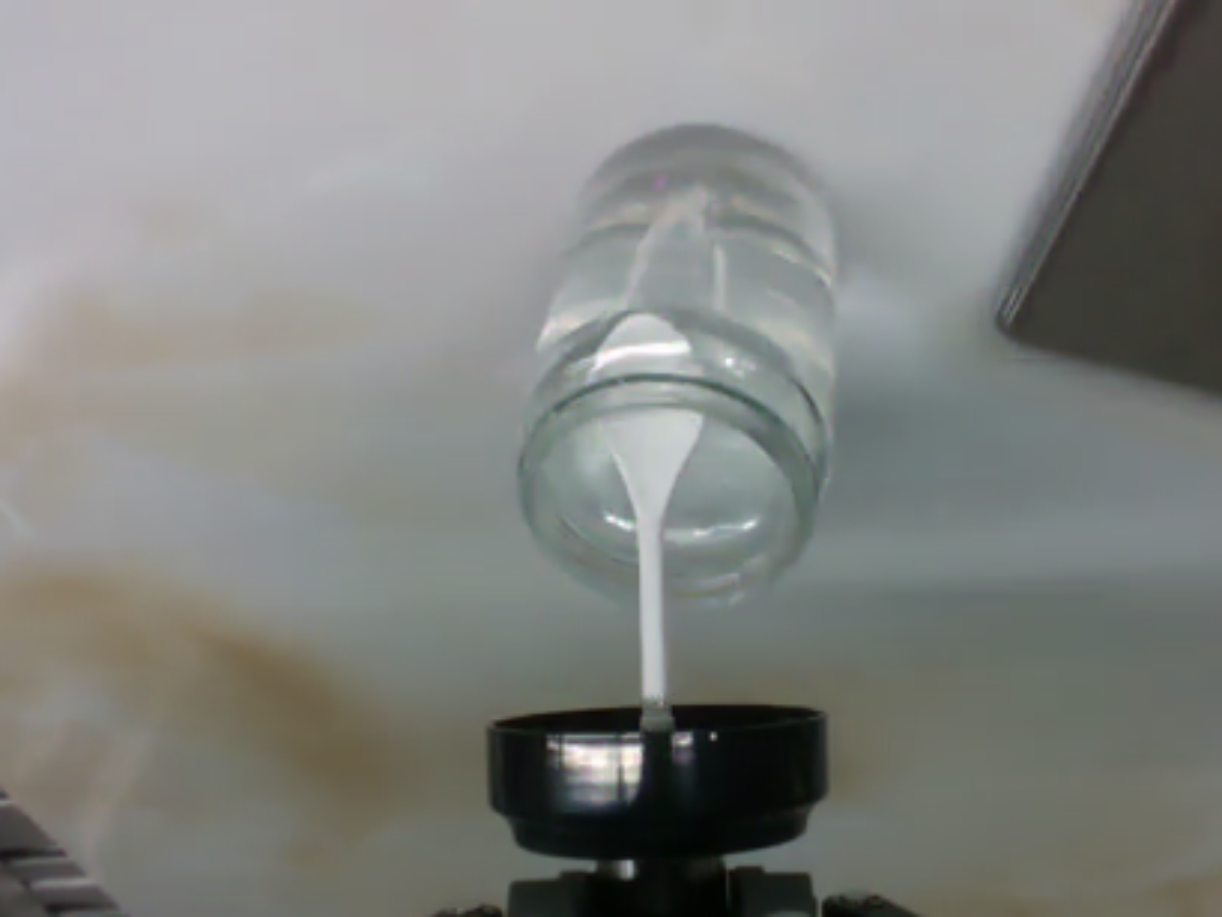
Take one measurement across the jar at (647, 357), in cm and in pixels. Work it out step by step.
True size ≈ 6.1 cm
Endpoints: (539, 340), (831, 386)
Apparent size = √((831 − 539)² + (386 − 340)²) = 296 px
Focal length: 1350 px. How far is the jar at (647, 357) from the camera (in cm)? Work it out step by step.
Depth = focal length × true size ÷ apparent size = 1350 × 6.1 ÷ 296 = 27.8 cm
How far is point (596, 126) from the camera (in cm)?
32.1
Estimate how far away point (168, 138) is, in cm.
33.5
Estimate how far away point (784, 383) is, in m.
0.259
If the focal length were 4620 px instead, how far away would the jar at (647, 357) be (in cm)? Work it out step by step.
Depth = focal length × true size ÷ apparent size = 4620 × 6.1 ÷ 296 = 95.2 cm
